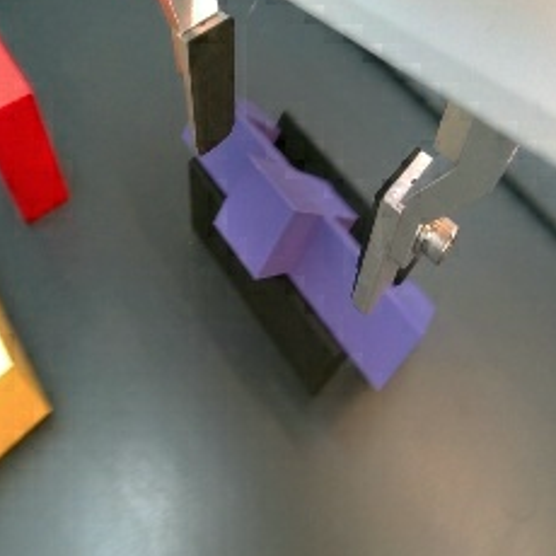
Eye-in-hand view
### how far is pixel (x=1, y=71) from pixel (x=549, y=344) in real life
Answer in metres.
0.373 metres

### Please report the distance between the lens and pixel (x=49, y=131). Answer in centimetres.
27.6 centimetres

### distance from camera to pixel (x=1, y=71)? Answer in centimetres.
20.1 centimetres

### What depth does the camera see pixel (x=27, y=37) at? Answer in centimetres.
31.2 centimetres

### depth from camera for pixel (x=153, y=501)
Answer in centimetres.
19.1 centimetres

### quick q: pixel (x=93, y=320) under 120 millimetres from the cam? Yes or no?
No

